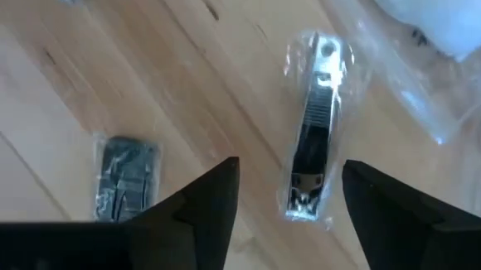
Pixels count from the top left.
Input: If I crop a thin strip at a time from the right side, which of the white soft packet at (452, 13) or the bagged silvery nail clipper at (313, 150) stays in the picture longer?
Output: the bagged silvery nail clipper
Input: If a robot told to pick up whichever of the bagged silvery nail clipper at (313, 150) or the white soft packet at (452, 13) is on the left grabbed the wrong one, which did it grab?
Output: the white soft packet
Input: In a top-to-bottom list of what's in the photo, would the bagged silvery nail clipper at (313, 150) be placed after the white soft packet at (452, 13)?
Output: yes
